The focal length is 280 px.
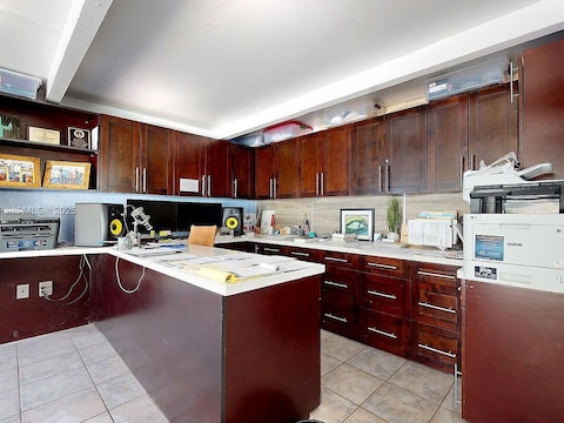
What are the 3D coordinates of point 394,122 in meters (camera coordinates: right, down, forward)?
(1.18, -0.92, 2.79)

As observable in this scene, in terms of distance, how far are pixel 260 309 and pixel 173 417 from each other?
0.88 metres

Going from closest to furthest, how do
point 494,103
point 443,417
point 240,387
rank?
point 240,387, point 443,417, point 494,103

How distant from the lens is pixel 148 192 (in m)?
3.55

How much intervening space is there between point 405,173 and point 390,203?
0.43 m

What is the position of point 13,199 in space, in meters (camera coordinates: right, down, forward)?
(-2.67, -0.12, 3.01)

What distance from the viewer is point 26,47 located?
2337mm

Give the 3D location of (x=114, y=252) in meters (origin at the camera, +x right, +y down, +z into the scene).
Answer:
(-1.42, 0.35, 2.50)

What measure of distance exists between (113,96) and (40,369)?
267 centimetres

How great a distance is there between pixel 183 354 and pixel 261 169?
3.24 metres

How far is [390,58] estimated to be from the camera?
7.45ft

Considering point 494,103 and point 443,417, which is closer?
point 443,417

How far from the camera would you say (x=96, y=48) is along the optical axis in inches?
89.7

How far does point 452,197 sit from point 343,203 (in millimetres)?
1275

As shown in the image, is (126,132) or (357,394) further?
(126,132)

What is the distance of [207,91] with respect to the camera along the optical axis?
3010 millimetres

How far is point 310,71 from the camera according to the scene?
2534 millimetres

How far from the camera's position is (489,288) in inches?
57.8

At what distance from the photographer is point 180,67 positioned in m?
2.54

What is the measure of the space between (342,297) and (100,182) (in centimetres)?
291

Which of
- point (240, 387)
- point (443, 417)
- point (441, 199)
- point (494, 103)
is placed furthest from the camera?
point (441, 199)

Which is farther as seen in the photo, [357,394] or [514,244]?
[357,394]

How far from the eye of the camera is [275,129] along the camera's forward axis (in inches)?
149
